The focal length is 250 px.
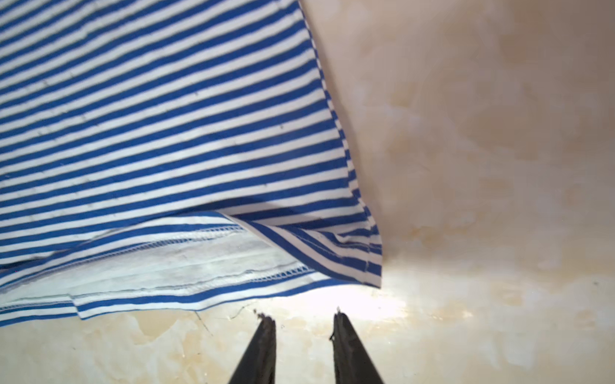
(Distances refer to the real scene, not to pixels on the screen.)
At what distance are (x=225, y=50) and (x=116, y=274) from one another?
0.526ft

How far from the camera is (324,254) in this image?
0.12 m

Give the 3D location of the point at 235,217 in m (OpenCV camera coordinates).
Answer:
(-0.043, 0.014, 0.147)

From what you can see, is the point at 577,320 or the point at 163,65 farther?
the point at 163,65

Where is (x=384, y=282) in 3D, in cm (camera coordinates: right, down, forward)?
(4.0, 4.4, 13.2)

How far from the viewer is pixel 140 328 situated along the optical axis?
0.18m

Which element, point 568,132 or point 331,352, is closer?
point 568,132

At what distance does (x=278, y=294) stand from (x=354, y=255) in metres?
0.05

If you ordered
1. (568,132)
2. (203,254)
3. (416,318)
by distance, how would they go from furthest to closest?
(203,254) > (416,318) > (568,132)

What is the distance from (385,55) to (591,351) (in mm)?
157

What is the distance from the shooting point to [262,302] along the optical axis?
0.15 m

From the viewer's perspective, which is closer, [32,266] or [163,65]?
[163,65]

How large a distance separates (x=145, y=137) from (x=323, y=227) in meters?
0.12

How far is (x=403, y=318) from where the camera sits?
0.13 meters

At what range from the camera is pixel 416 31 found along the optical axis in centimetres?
11.3

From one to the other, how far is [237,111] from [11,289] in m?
0.24

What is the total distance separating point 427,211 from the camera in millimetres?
123

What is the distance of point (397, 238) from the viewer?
128 mm

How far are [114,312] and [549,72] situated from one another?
0.938 feet

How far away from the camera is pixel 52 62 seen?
0.16 metres

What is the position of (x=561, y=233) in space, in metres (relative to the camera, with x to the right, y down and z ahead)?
(0.112, 0.017, 0.112)

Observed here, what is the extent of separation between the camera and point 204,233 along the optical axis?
153 mm

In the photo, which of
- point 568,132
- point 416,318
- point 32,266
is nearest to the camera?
point 568,132
